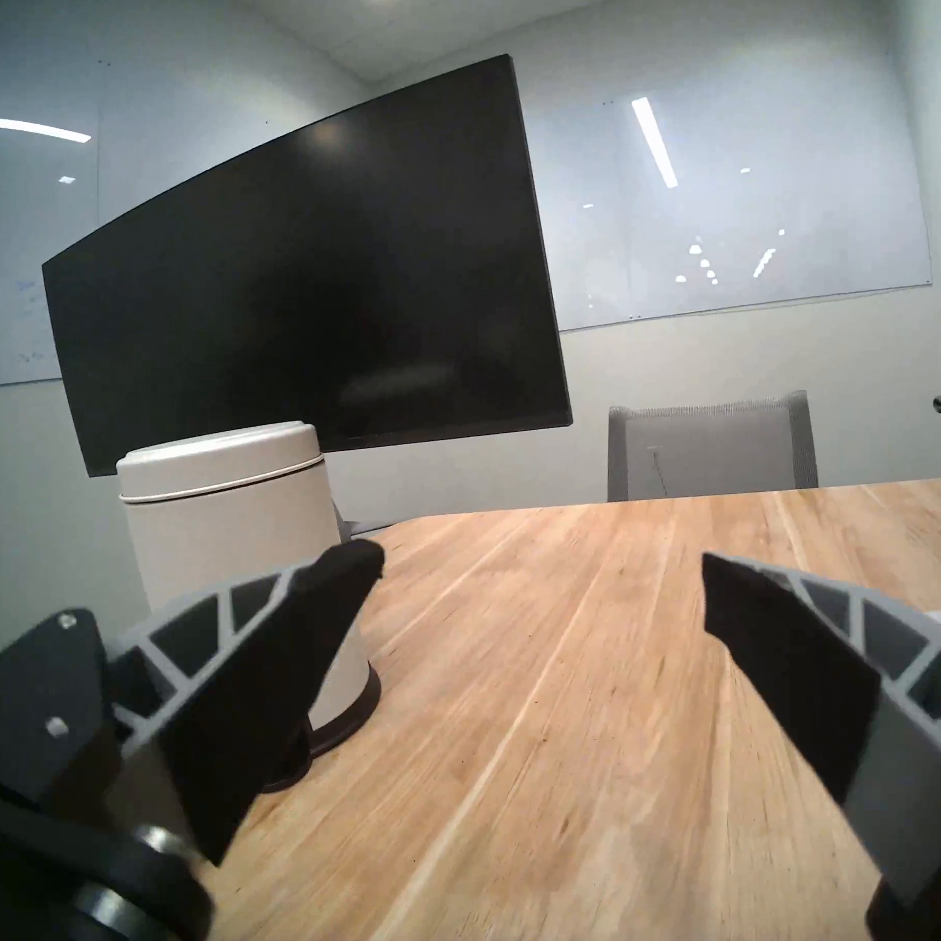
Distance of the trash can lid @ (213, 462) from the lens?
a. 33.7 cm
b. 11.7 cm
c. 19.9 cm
a. 33.7 cm
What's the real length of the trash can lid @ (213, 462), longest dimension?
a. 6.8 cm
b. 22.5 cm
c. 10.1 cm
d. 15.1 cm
d. 15.1 cm
